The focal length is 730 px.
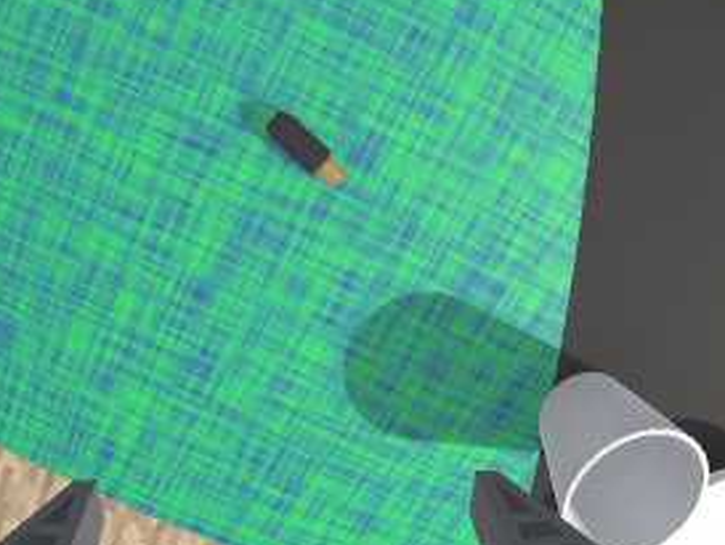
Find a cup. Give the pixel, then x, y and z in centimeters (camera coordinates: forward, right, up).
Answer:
[630, 477], at (41.1, 16.3, -12.2)

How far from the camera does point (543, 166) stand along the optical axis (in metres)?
0.389

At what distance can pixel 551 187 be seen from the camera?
393 mm

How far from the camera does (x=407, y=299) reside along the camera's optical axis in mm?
408

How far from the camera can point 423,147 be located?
38.2cm

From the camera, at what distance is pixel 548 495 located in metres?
0.457

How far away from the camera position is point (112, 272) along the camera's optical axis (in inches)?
15.39

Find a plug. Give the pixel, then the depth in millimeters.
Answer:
(304, 147), 361 millimeters
